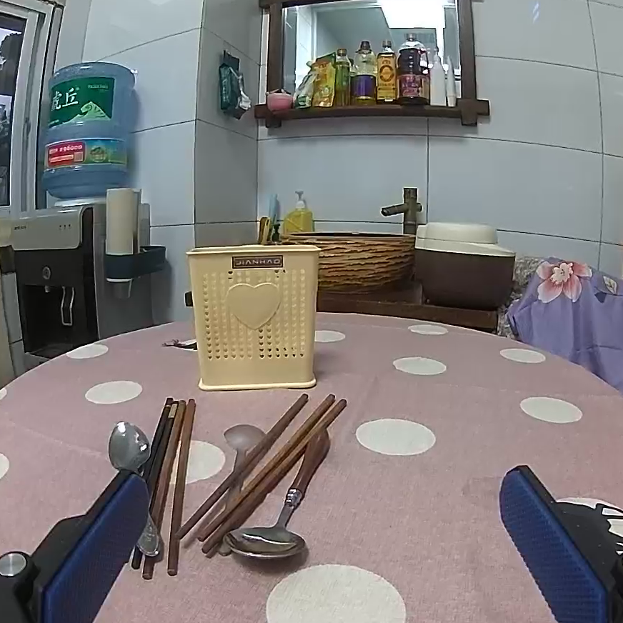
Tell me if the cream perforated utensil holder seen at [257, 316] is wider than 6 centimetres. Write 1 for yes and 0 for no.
1
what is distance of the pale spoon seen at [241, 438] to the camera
Approx. 36.6 centimetres.
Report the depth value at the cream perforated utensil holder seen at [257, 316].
Approx. 46.4 centimetres.
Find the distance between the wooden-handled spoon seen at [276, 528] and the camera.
Approx. 25.8 centimetres.
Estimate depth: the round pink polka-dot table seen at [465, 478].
Approx. 31.5 centimetres.
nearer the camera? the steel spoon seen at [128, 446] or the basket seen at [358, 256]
The steel spoon.
